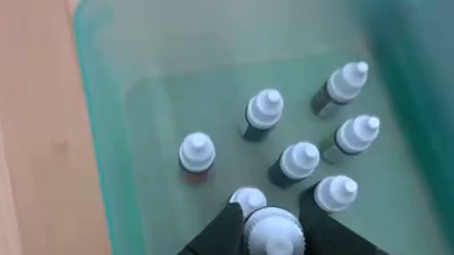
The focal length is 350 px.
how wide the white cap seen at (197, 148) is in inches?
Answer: 0.6 inches
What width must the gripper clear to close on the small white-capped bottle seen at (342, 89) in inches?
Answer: 0.7 inches
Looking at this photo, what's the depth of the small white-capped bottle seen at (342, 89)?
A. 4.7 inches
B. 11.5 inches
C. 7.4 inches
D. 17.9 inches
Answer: C.
